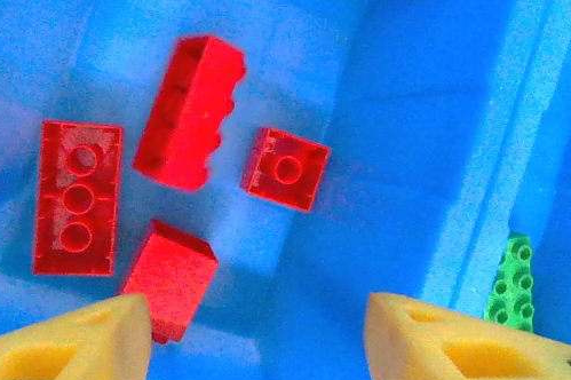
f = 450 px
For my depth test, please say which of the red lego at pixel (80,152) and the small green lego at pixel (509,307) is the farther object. The small green lego.
